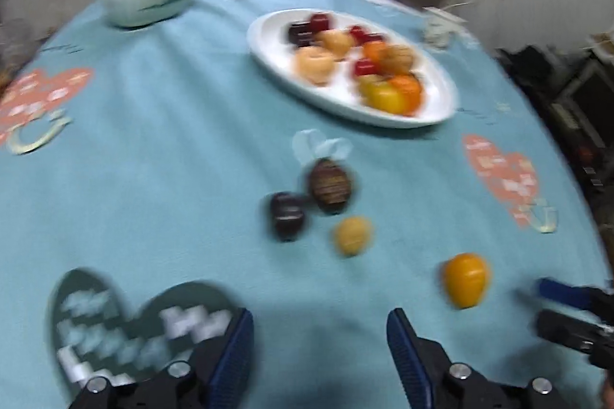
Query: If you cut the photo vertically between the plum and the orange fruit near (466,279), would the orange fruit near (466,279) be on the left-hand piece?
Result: no
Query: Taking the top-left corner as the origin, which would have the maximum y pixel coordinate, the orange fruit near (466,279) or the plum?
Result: the orange fruit
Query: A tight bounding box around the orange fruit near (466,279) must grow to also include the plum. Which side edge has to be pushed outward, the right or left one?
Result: left
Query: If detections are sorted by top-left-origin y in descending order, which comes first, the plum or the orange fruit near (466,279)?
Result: the orange fruit
